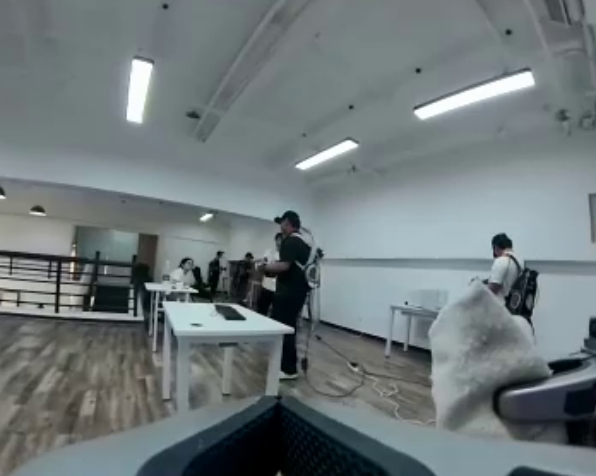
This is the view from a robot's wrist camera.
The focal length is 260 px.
Question: What's the camera depth reading for point (x=151, y=401), in centimetres? A rough figure will do.
Answer: 149 cm

Question: What's the camera's distance to point (x=269, y=151), in centimetres? A rough figure will do.
Answer: 487 cm

Question: Check the photo: how much farther is point (x=244, y=107) than point (x=411, y=392), in centimetres? A rough figure will do.
Answer: 151 cm

Question: Depth of point (x=381, y=216) from the viewer, in centimetres? A rough figure will do.
Answer: 459 cm

Question: Depth ordering question: point (x=398, y=353) in front of point (x=357, y=235) relative to the camera?
Answer: yes

